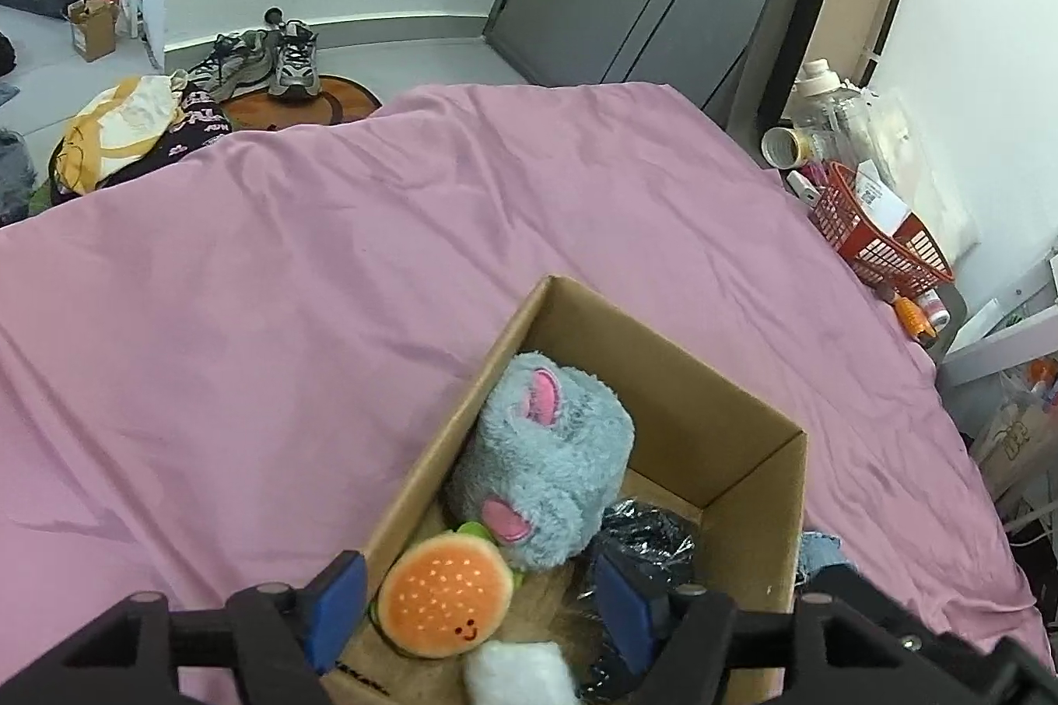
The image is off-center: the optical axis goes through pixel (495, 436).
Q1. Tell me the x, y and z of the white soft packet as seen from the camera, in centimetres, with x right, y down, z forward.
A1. (1.4, 10.2, 21.6)

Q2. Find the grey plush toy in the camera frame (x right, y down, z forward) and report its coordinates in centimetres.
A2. (2.2, 1.7, 23.0)

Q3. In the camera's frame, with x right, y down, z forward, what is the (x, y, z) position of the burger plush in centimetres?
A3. (-1.5, 6.8, 22.3)

